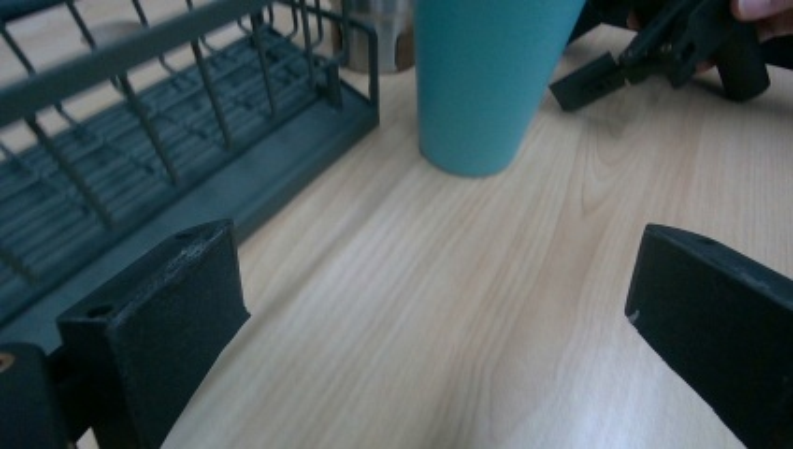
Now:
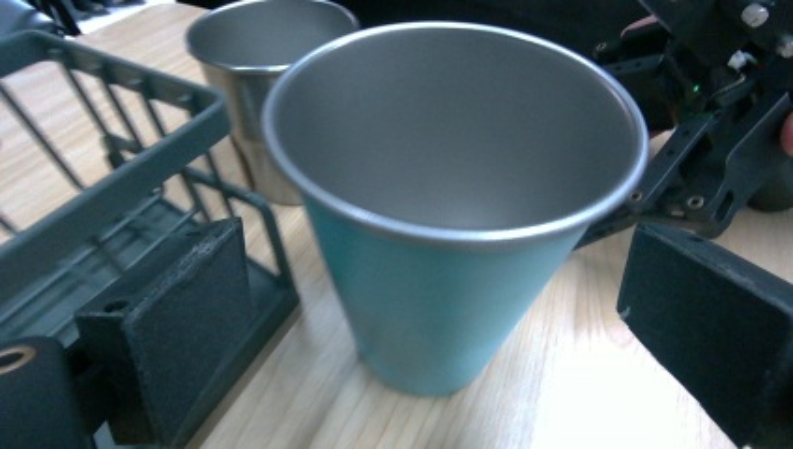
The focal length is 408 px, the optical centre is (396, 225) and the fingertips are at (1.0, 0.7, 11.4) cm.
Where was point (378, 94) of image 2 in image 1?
out of view
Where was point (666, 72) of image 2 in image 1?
out of view
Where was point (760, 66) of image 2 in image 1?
out of view
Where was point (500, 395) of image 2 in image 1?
[519, 181]
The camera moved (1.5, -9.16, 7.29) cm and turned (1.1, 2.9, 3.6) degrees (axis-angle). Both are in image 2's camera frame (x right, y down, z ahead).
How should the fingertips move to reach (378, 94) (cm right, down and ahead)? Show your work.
Match in image 1: out of view, so can't triangulate
Estimated depth: about 13.0 cm
Right of the camera = (x - centre x) * depth / focal length = (378 - 396) * 13.0 / 408 = -0.6 cm
Down from the camera = (y - centre y) * depth / focal length = (94 - 225) * 13.0 / 408 = -4.2 cm
Offset = (right, down, depth) - fingertips = (-0.6, -4.2, 13.0) - (1.0, 0.7, 11.4) = (-1.6, -4.9, 1.6) cm
Between the fingers? no
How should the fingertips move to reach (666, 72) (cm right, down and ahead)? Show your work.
Match in image 1: out of view, so can't triangulate
Estimated depth: about 18.8 cm
Right of the camera: about 12.6 cm
Down from the camera: about -7.1 cm
Offset = (right, down, depth) - fingertips = (12.6, -7.1, 18.8) - (1.0, 0.7, 11.4) = (11.6, -7.8, 7.4) cm
Between the fingers? no
